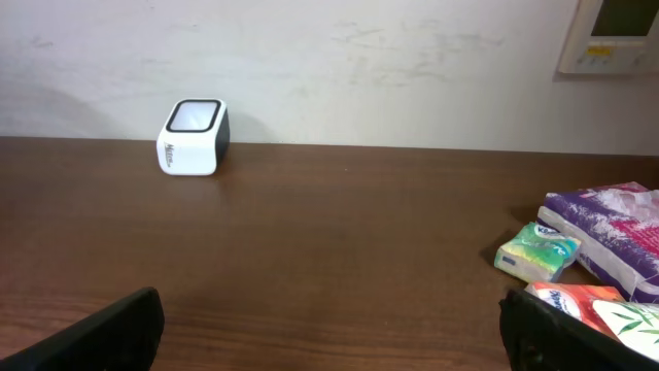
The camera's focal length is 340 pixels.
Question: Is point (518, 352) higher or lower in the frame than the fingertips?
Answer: lower

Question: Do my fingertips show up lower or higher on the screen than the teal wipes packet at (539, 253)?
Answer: lower

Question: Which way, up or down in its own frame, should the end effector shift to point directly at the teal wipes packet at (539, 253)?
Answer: down

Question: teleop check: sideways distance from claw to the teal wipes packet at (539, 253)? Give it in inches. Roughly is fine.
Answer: 8 to the right

